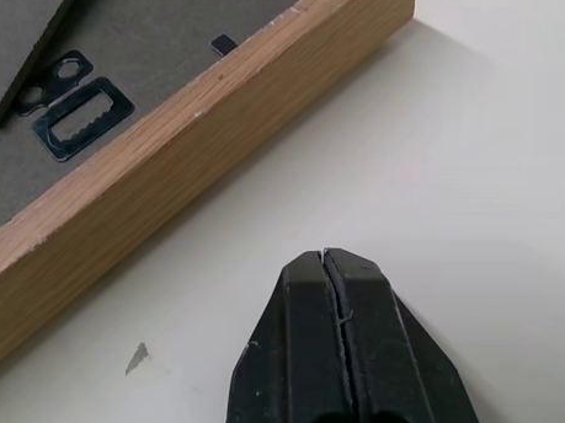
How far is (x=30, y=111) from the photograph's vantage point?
119mm

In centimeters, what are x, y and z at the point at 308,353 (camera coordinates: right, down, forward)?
(0.3, 1.9, 6.3)

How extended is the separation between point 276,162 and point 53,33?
73 mm

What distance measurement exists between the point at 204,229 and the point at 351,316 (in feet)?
0.18

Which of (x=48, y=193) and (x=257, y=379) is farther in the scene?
(x=48, y=193)

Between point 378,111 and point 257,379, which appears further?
point 378,111

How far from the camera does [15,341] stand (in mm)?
98

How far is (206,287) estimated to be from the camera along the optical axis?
112mm

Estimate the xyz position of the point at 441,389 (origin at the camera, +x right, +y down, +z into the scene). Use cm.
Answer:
(2.0, 2.3, 6.2)

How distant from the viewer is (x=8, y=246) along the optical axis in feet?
0.30

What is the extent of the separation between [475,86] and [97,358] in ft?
0.37

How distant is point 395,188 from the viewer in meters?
0.12

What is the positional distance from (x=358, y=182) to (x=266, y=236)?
1.03 inches

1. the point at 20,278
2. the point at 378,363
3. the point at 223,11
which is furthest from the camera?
the point at 223,11

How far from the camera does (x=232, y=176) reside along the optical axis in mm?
119

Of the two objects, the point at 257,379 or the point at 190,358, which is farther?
the point at 190,358

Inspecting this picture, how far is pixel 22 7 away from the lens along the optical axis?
5.43 inches

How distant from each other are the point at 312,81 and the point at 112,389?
0.08 m

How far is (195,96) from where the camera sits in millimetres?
104

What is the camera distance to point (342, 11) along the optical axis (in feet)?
0.37

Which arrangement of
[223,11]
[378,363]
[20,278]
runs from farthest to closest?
[223,11] → [20,278] → [378,363]

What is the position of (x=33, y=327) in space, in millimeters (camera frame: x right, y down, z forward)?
(-52, 24, 99)

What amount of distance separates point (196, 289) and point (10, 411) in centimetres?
4.6
